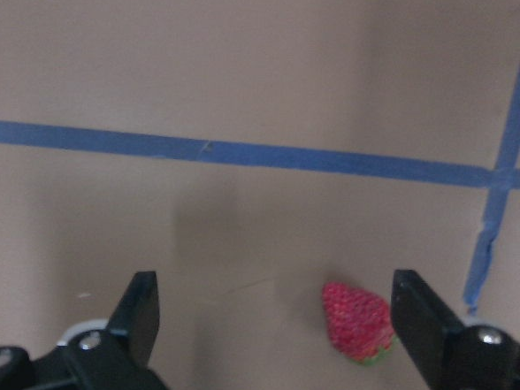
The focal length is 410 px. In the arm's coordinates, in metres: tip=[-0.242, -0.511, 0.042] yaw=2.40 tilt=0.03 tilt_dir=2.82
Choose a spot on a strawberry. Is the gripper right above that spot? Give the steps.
Strawberry: at (358, 322)
Spot straight below the gripper: (267, 254)
Offset right in the image ≈ 0.037 m
Offset up in the image ≈ -0.022 m
Image right, in the arm's axes = (cos(yaw), sin(yaw)) = (cos(2.40), sin(2.40)) = (-0.737, 0.675)
Image up, in the arm's axes = (-sin(yaw), cos(yaw)) = (-0.675, -0.737)
Move = offset right × image right + offset up × image up = 0.037 × (-0.737, 0.675) + (-0.022) × (-0.675, -0.737) = (-0.012, 0.041) m
Goal = tip + move = (-0.242, -0.511) + (-0.012, 0.041) = (-0.254, -0.470) m
Length of the move = √((-0.012)² + 0.041²) = 0.043 m
Lined up (within 0.02 m)? 0.043 ≥ 0.02, so no
